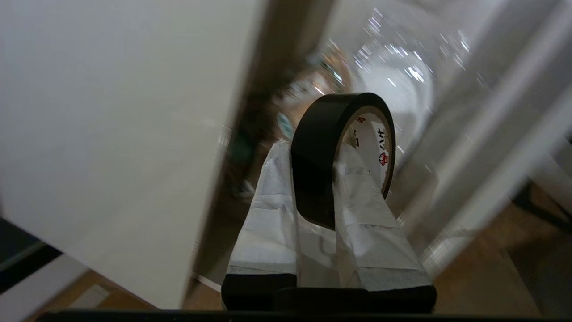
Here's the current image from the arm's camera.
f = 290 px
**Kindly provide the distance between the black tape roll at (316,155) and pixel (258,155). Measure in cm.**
37.8

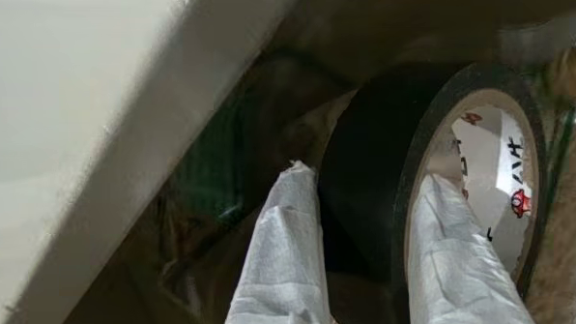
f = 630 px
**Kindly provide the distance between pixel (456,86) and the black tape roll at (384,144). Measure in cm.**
2.3

